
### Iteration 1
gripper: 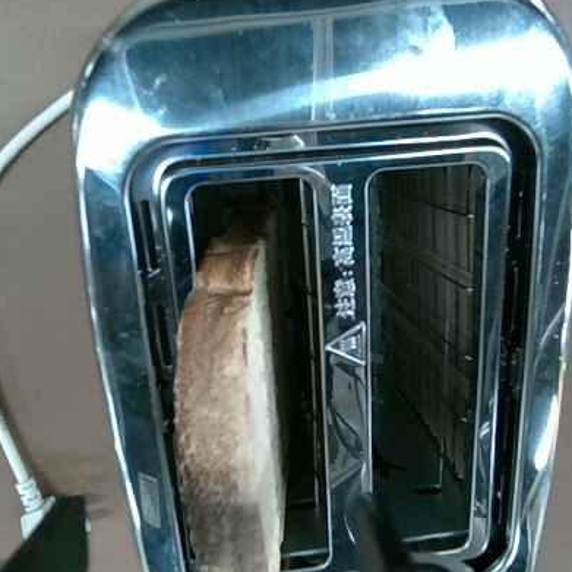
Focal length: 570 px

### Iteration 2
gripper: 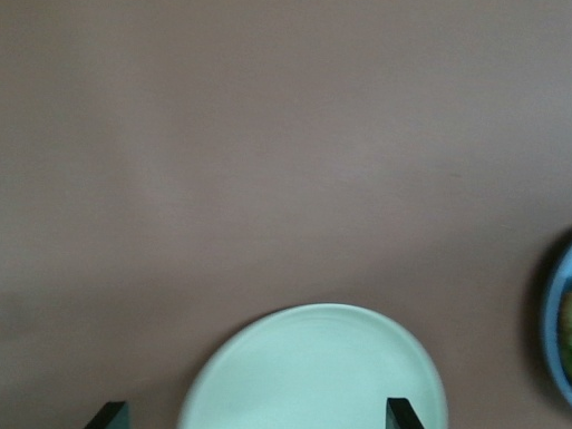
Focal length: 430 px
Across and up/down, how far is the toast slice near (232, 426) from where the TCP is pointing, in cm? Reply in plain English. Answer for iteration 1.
Shift it 0.4 cm right and 3.4 cm up.
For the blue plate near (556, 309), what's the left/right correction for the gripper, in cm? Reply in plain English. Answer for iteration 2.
Approximately 23.6 cm right.
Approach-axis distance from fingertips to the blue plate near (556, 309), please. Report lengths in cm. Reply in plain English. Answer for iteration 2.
Something like 19.9 cm.
